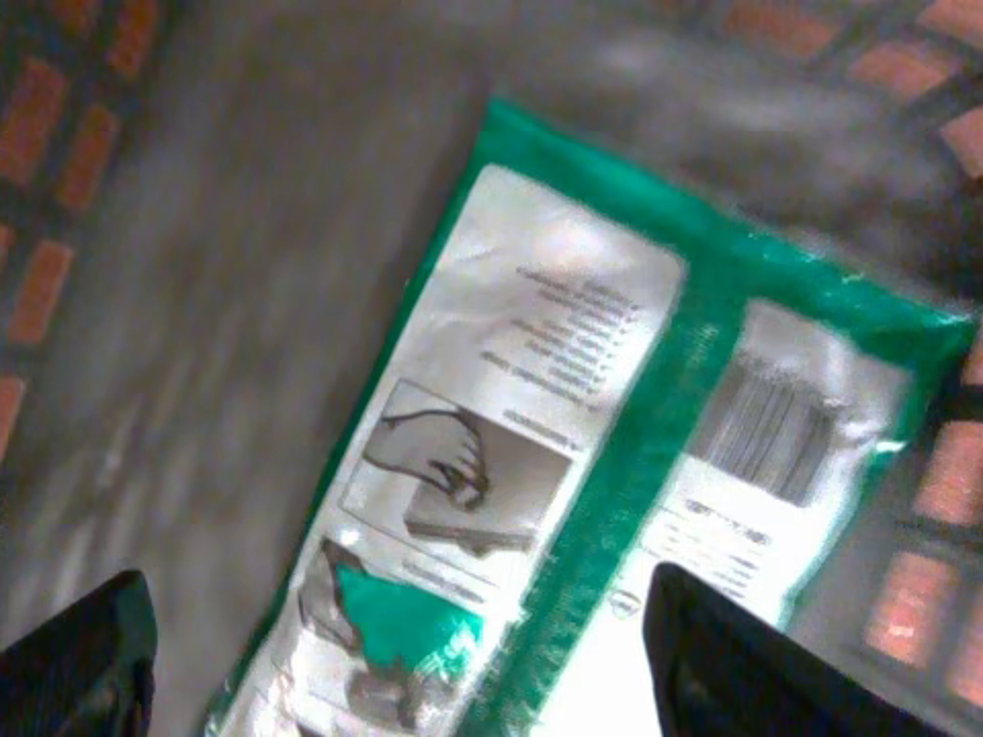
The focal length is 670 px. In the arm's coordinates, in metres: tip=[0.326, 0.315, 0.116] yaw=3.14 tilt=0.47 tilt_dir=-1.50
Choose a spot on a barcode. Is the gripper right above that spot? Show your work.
Barcode: at (762, 439)
Going straight down, the gripper lands at: (411, 500)
Gap right in the picture ≈ 0.093 m
Gap up in the picture ≈ 0.017 m
Picture right, in the arm's axes = (cos(yaw), sin(yaw)) = (cos(3.14), sin(3.14)) = (-1.000, 0.002)
Picture up, in the arm's axes = (-sin(yaw), cos(yaw)) = (-0.002, -1.000)
Move = gap right × picture right + gap up × picture up = 0.093 × (-1.000, 0.002) + 0.017 × (-0.002, -1.000) = (-0.093, -0.017) m
Target = tip + move = (0.326, 0.315) + (-0.093, -0.017) = (0.233, 0.298) m
Length of the move = √((-0.093)² + (-0.017)²) = 0.095 m
Lined up (within 0.02 m)? 0.095 ≥ 0.02, so no
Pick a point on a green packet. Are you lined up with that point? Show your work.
Green packet: at (654, 381)
Going straight down, the gripper lands at: (411, 500)
Gap right in the picture ≈ 0.064 m
Gap up in the picture ≈ 0.032 m
Picture right, in the arm's axes = (cos(yaw), sin(yaw)) = (cos(3.14), sin(3.14)) = (-1.000, 0.002)
Picture up, in the arm's axes = (-sin(yaw), cos(yaw)) = (-0.002, -1.000)
Move = gap right × picture right + gap up × picture up = 0.064 × (-1.000, 0.002) + 0.032 × (-0.002, -1.000) = (-0.064, -0.032) m
Target = tip + move = (0.326, 0.315) + (-0.064, -0.032) = (0.262, 0.283) m
Length of the move = √((-0.064)² + (-0.032)²) = 0.072 m
Lined up (within 0.02 m)? 0.072 ≥ 0.02, so no
